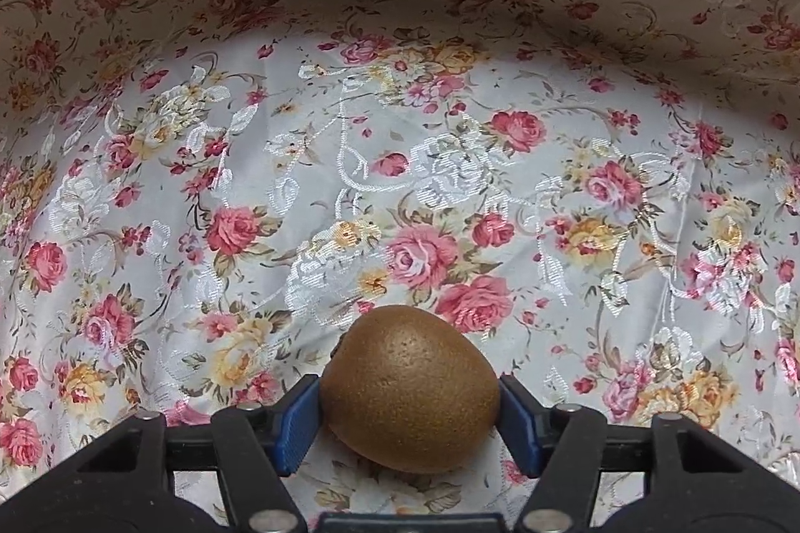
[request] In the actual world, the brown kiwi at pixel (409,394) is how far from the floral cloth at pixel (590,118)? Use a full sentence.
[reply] In the real scene, the brown kiwi at pixel (409,394) and the floral cloth at pixel (590,118) are separated by 16.4 cm, point to point.
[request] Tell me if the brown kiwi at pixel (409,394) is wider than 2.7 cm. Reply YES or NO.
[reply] YES
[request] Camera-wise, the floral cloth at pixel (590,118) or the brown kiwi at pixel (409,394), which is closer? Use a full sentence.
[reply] The nearer to the camera, of the floral cloth at pixel (590,118) and the brown kiwi at pixel (409,394), is the brown kiwi.
